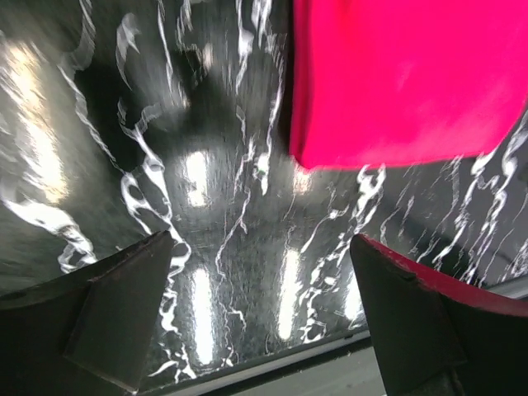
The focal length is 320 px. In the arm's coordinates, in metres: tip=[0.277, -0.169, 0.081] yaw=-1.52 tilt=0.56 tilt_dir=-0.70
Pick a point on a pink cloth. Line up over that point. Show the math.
Pink cloth: at (404, 82)
Where the gripper would land: (220, 187)
Error right in the image ≈ 0.103 m
Error up in the image ≈ 0.064 m
Image right, in the arm's axes = (cos(yaw), sin(yaw)) = (cos(-1.52), sin(-1.52)) = (0.051, -0.999)
Image up, in the arm's axes = (-sin(yaw), cos(yaw)) = (0.999, 0.051)
Move = error right * image right + error up * image up = 0.103 * (0.051, -0.999) + 0.064 * (0.999, 0.051) = (0.069, -0.100) m
Target = tip + move = (0.277, -0.169) + (0.069, -0.100) = (0.346, -0.269) m
Distance to move = sqrt(0.069^2 + (-0.100)^2) = 0.121 m
Lined up before moving (within 0.02 m)? 0.121 >= 0.02, so no
